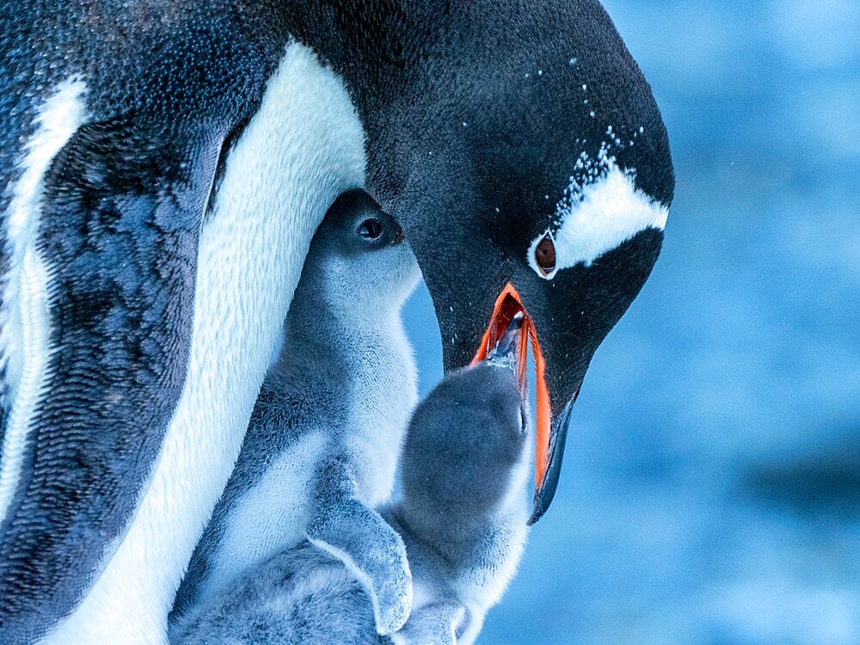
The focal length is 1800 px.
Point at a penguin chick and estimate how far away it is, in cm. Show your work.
Pixel: (325, 425)
Opposite edges: (181, 635), (377, 205)
Size in the image = sqrt((377 - 181)^2 + (635 - 205)^2) = 473 px
Actual size ≈ 16.0 cm
Depth = focal length * actual size / size in the image = 1800 * 16.0 / 473 = 60.9 cm
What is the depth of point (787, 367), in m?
0.79
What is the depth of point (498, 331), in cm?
58.7
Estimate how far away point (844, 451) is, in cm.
78.5
